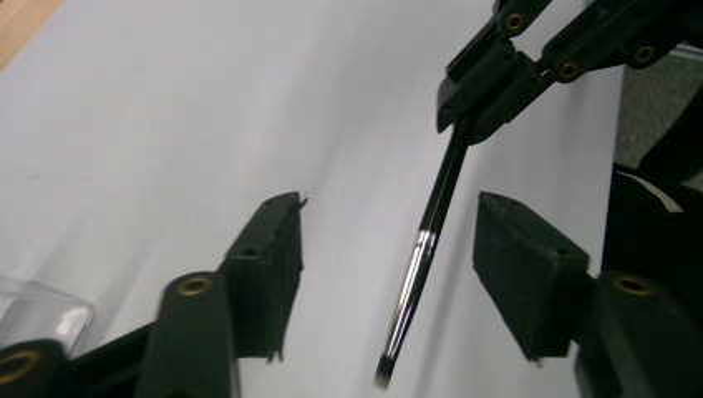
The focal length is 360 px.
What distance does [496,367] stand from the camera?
211 mm

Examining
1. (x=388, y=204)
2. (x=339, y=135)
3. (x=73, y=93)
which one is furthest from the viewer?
(x=73, y=93)

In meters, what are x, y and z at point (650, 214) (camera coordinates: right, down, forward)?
(0.314, 0.017, 0.376)

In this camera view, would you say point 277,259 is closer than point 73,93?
Yes

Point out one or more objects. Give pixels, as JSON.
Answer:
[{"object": "pen", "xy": [418, 266]}]

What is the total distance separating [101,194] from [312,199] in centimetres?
15.9

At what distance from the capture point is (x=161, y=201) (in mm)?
262

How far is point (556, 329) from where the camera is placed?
2.90 inches

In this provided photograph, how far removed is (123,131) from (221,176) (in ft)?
0.31

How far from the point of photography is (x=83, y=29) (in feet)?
1.08

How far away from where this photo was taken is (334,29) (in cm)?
31.3

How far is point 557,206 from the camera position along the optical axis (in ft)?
0.80

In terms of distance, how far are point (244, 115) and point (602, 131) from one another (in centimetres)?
27.1

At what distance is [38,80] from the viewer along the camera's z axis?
1.016ft

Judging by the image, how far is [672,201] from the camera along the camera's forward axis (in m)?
0.40

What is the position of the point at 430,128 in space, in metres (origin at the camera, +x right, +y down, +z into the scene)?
(0.059, -0.053, 0.272)

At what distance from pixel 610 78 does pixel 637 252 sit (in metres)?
0.17

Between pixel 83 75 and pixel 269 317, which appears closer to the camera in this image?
pixel 269 317
